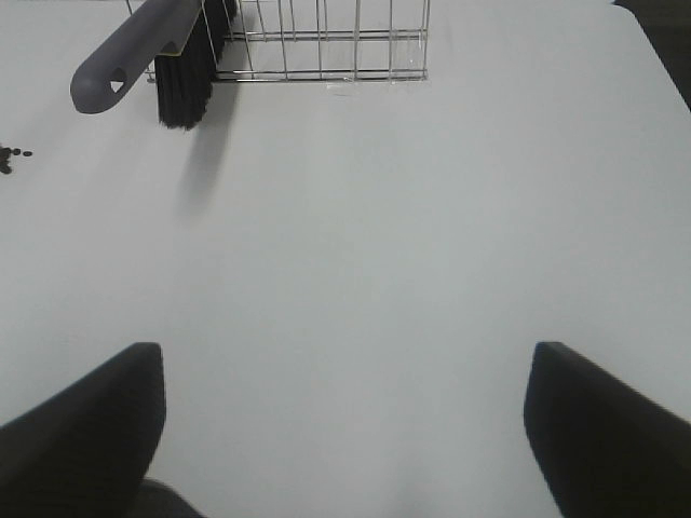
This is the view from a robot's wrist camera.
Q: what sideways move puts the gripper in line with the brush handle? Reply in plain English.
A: Best guess: 0.143 metres left.
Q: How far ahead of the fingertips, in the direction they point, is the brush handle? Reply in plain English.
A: Still 0.374 metres.
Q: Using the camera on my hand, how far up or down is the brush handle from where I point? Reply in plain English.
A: Looks like 0.077 metres up.
